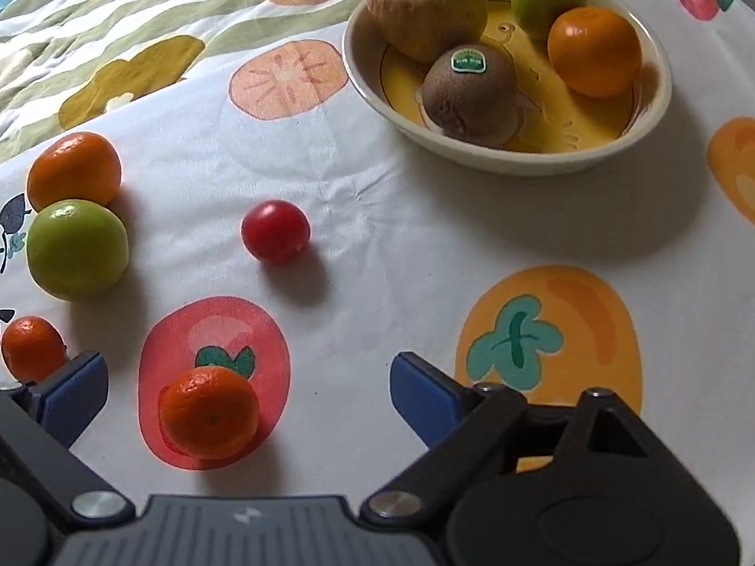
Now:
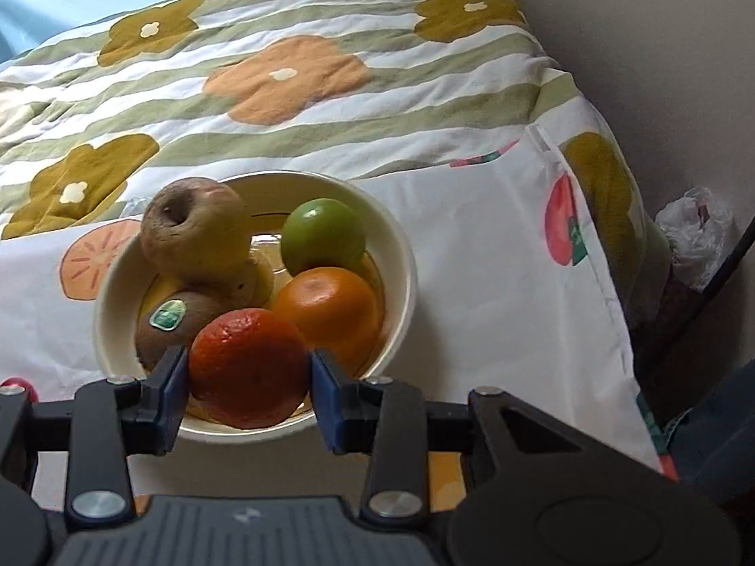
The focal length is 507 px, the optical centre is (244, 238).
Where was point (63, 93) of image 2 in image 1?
[60, 31]
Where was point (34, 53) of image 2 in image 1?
[10, 7]
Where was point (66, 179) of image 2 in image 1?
[102, 97]
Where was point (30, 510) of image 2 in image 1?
on the gripper
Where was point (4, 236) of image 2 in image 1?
hidden
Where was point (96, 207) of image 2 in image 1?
hidden
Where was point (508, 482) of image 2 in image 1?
on the gripper
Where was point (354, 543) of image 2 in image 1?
on the gripper
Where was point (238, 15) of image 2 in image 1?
out of view
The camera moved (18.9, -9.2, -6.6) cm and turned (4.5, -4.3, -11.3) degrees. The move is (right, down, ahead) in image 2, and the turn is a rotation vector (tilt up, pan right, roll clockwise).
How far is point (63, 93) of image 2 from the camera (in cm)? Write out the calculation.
Same point in image 1: (60, 31)
Lens distortion: too large to triangulate
Estimated depth: about 110.1 cm
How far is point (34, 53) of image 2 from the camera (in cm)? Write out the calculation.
Same point in image 1: (10, 7)
Lens distortion: too large to triangulate
Estimated depth: about 126.1 cm
